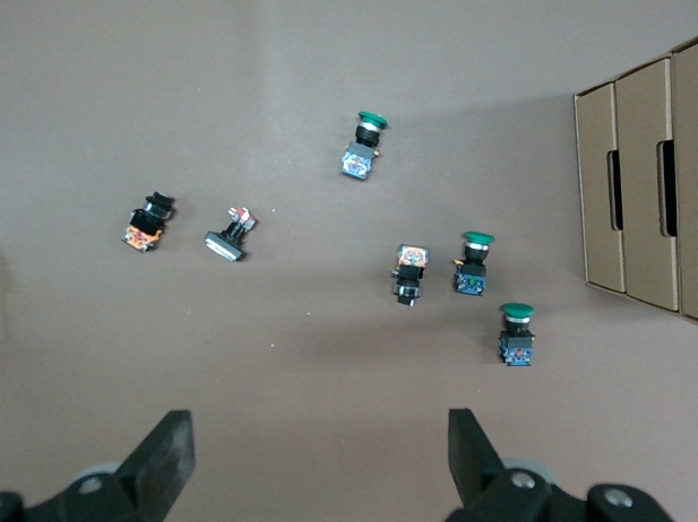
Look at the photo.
[INFO] the spot at (151, 249) depth (from camera): 59 centimetres
[INFO] the spot at (395, 498) range from camera: 63 centimetres
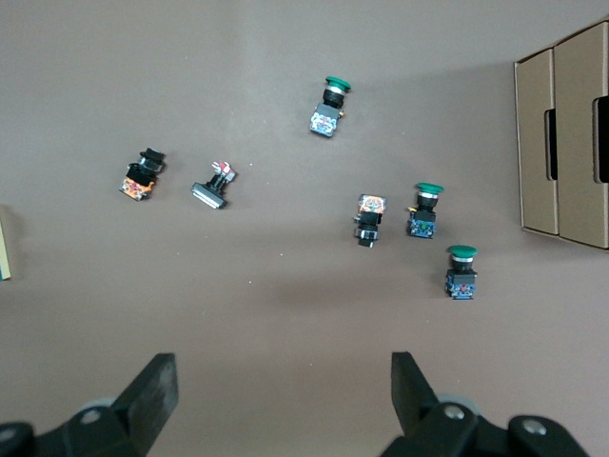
[INFO] the spot at (397, 63) depth (from camera): 53 centimetres
[INFO] the spot at (411, 383) range from camera: 12 centimetres
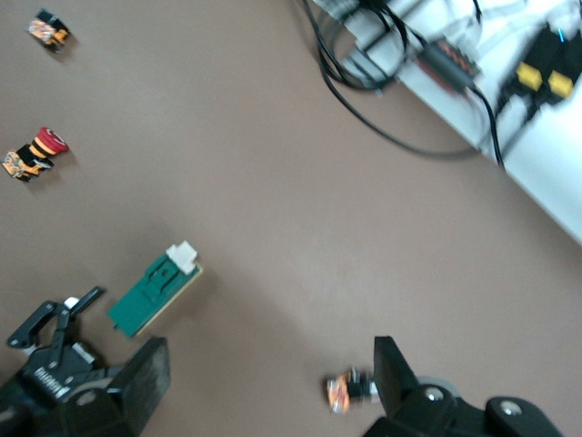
[INFO] the spot at (450, 380) depth (from camera): 46 centimetres
[INFO] the spot at (517, 66) range from camera: 51 centimetres
